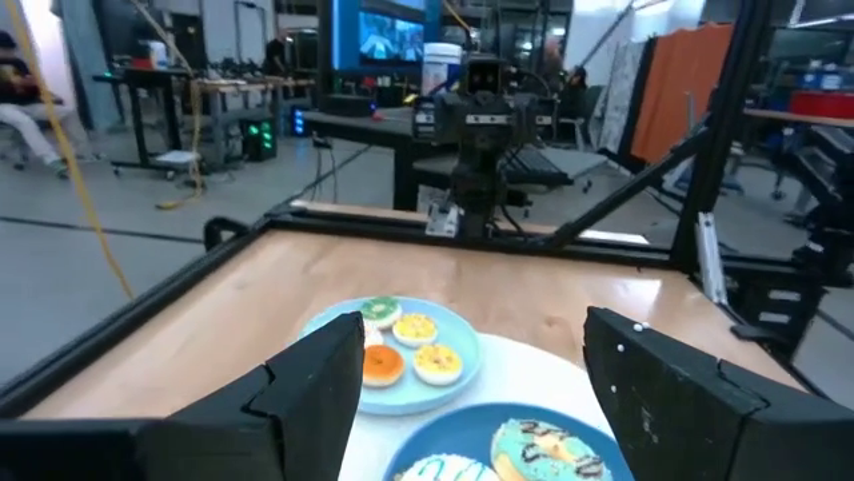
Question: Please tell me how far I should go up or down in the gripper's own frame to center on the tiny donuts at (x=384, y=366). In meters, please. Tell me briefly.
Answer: The tiny donuts at (x=384, y=366) are 0.196m down.

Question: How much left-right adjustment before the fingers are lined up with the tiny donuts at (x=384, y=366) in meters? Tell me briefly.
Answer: 0.055m to the left, roughly.

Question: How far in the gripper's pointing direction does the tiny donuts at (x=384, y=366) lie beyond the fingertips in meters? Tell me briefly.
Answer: Roughly 0.254m.

